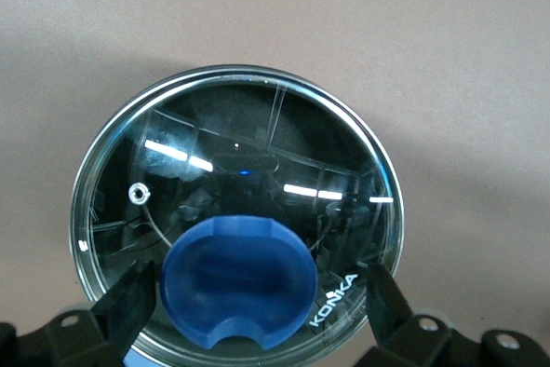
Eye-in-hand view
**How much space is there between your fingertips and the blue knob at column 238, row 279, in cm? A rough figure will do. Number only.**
2

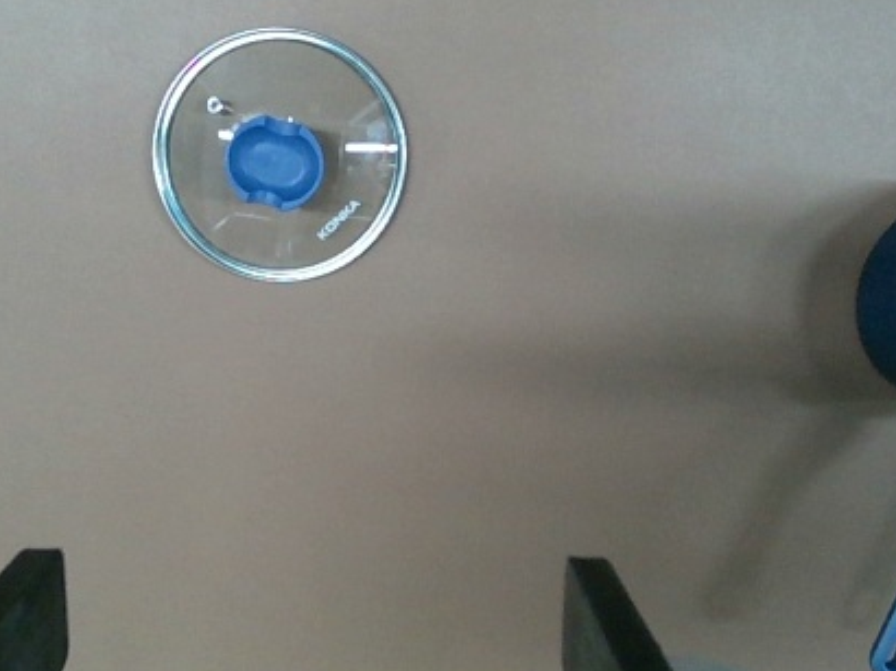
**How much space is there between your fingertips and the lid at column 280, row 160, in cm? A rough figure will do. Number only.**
40

